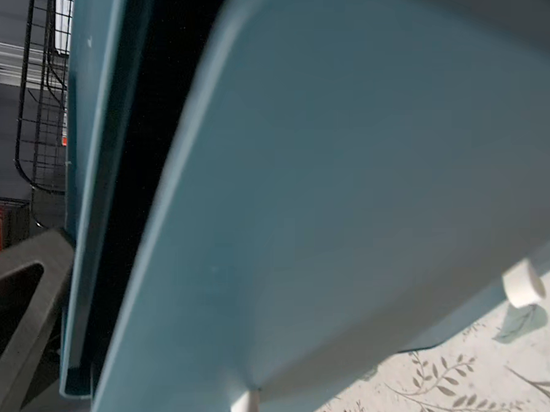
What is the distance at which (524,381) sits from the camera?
0.224m

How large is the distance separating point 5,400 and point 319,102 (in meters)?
0.178

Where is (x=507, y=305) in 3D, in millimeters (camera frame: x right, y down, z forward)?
(130, 52, 236)

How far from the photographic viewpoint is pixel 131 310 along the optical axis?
0.071 meters

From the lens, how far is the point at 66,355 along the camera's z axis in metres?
0.141

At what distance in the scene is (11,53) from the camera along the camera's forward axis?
0.629 meters

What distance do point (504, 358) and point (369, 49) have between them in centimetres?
24.4

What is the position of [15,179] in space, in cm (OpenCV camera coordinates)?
(-40.8, -3.8, 63.0)

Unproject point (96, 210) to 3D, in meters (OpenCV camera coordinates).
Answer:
(-0.037, 0.001, 0.083)

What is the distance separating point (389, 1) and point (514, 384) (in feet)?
0.812

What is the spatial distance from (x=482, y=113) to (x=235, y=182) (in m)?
0.032

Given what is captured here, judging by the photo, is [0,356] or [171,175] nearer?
[171,175]

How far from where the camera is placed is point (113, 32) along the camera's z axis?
2.11 inches

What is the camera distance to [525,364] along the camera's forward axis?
22.5 cm

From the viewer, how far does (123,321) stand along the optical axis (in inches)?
2.92

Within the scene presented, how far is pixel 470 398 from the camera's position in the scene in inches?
9.87

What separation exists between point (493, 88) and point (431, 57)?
0.011 metres

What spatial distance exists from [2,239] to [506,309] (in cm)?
52.6

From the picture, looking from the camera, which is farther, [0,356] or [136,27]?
[0,356]

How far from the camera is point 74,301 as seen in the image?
0.117m
